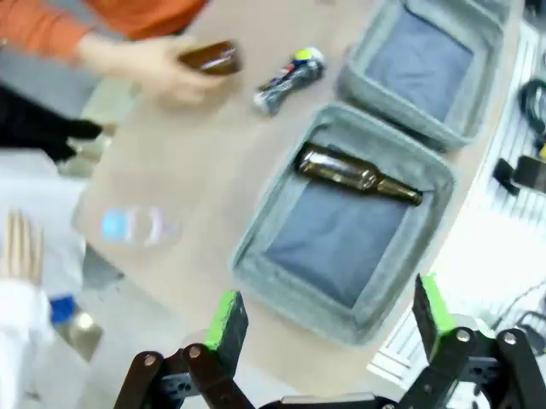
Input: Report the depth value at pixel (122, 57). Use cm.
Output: About 37.5 centimeters
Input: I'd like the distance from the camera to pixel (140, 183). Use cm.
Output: About 51.2 centimeters
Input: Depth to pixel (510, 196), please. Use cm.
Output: About 56.5 centimeters
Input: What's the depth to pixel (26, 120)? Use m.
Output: About 0.823 meters
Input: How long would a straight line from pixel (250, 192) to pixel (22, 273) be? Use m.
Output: About 0.368 meters
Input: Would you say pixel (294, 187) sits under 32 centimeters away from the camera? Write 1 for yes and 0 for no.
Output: 0
